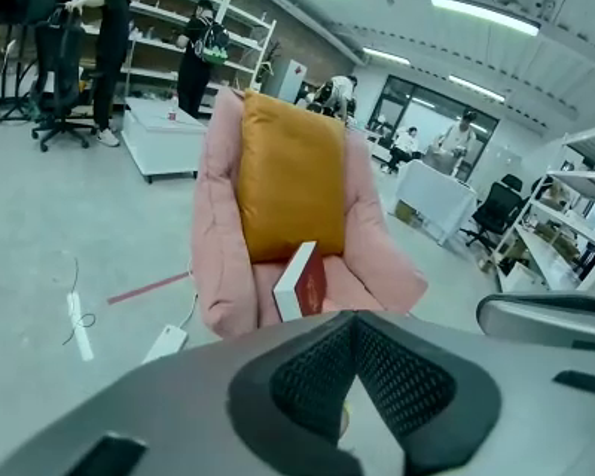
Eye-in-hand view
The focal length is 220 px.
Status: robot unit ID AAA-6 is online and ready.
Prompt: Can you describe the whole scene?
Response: A pink soft chair holding a yellow cushion and a red book stands on a pale floor in a large workshop. Several people are standing or sitting in the background among tables, office chairs and white shelving. Long lights run along the ceiling, and the gripper's dark fingers are in the foreground.

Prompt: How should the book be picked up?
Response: Grip it firmly across its covers and lift it gently so it doesn't fall open.

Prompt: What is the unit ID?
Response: The unit ID is AAA-6.

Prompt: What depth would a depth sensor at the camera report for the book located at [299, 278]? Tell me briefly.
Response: The range from the camera to the book located at [299, 278] is 0.48 metres.

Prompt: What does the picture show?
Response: A pink padded chair with a mustard-yellow cushion and a red book on it, seen past a dark gripper in a busy workshop.

